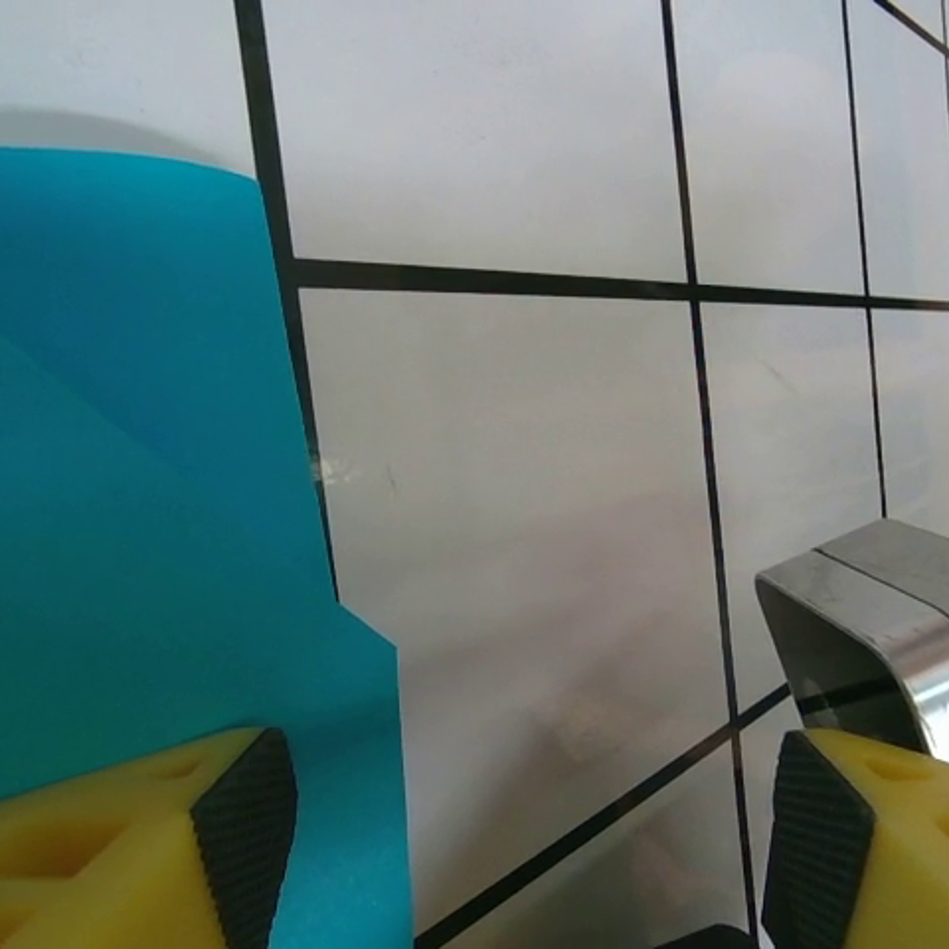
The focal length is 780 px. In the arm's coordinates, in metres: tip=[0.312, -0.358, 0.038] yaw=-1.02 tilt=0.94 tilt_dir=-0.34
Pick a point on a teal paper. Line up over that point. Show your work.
Teal paper: at (115, 592)
Spot straight below the gripper: (413, 730)
Gap right in the image ~ -0.039 m
Gap up in the image ~ 0.022 m
Image right, in the arm's axes = (cos(yaw), sin(yaw)) = (cos(-1.02), sin(-1.02)) = (0.523, -0.852)
Image up, in the arm's axes = (-sin(yaw), cos(yaw)) = (0.852, 0.523)
Move = gap right * image right + gap up * image up = -0.039 * (0.523, -0.852) + 0.022 * (0.852, 0.523) = (-0.002, 0.045) m
Target = tip + move = (0.312, -0.358) + (-0.002, 0.045) = (0.310, -0.313) m
Distance to move = sqrt((-0.002)**2 + 0.045**2) = 0.045 m
Already lined up (within 0.02 m)? 0.045 >= 0.02, so no
